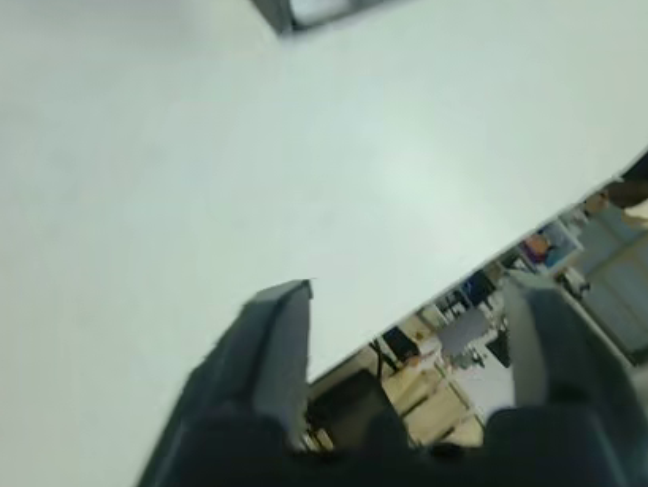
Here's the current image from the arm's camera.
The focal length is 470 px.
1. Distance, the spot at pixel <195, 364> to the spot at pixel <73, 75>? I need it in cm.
21.8 centimeters
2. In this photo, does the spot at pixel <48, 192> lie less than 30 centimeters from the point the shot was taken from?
yes
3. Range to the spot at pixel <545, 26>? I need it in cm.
22.2 centimeters
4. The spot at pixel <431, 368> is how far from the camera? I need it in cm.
315.3 centimeters
